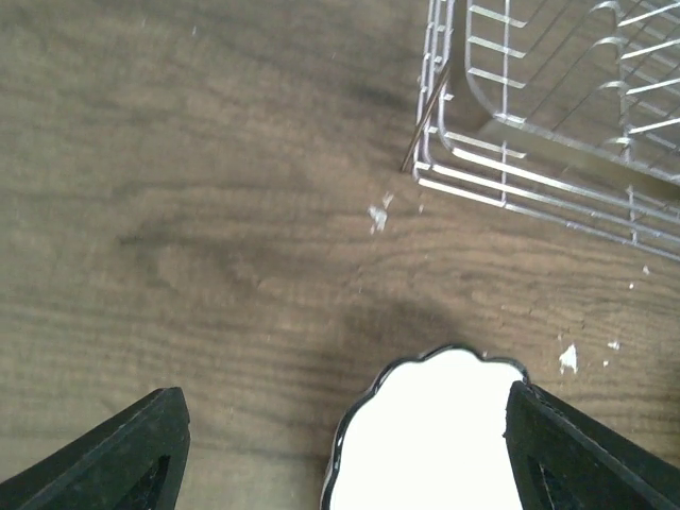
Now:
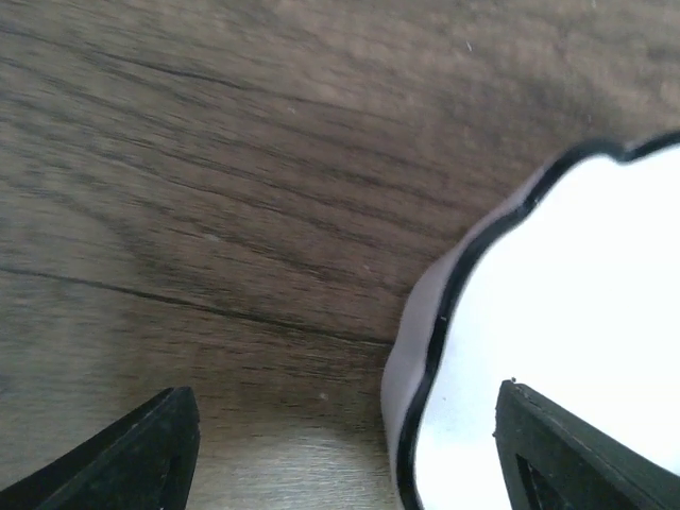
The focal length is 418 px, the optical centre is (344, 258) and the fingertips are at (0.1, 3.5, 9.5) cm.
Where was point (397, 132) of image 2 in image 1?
[324, 341]
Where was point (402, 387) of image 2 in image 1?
[323, 482]
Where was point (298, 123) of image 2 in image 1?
[272, 344]
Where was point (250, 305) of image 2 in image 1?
[249, 445]
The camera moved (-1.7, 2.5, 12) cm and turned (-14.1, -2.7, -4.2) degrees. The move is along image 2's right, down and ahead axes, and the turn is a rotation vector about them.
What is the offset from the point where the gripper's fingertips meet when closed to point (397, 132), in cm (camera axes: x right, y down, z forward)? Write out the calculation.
In image 1: (324, 341)
Lens distortion: small
Without the rotation = (324, 341) rotated by (14.1, 2.7, 4.2) degrees = (342, 236)
Disparity in y = 236 − 132 = 104 px
Pixels from centre = 236 − 258 = -22 px
Depth = (focal length × move down − pixels from centre × move ahead) / disparity = (418 × 2.5 − (-22) × 12) / 104 = (1045 − (-264)) / 104 = 1309 / 104 = 12.6 cm
Right of the camera = (x − centre x) × depth / focal length = (397 − 344) × 12.6 / 418 = 1.6 cm
Down from the camera = (y − centre y) × depth / focal length = (132 − 258) × 12.6 / 418 = -3.8 cm
From the fingertips = (right, down, depth) − fingertips = (1.6, -3.8, 12.6) − (0.1, 3.5, 9.5) = (1.5, -7.3, 3.1) cm
Is that point where the fingertips would close? no
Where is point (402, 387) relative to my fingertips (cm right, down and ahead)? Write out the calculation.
In image 1: (323, 482)
Lens distortion: small
Without the rotation = (323, 482) rotated by (14.1, 2.7, 4.2) degrees = (333, 361)
Disparity in x = 333 − 402 = -69 px
Pixels from centre = 333 − 344 = -11 px
Depth = (focal length × move right − pixels from centre × move ahead) / disparity = (418 × (-1.7) − (-11) × 12) / (-69) = (-710.6 − (-132)) / (-69) = -578.6 / (-69) = 8.4 cm
Right of the camera = (x − centre x) × depth / focal length = (402 − 344) × 8.4 / 418 = 1.2 cm
Down from the camera = (y − centre y) × depth / focal length = (387 − 258) × 8.4 / 418 = 2.6 cm
From the fingertips = (right, down, depth) − fingertips = (1.2, 2.6, 8.4) − (0.1, 3.5, 9.5) = (1.1, -0.9, -1.1) cm
Is that point where the fingertips would close? maybe
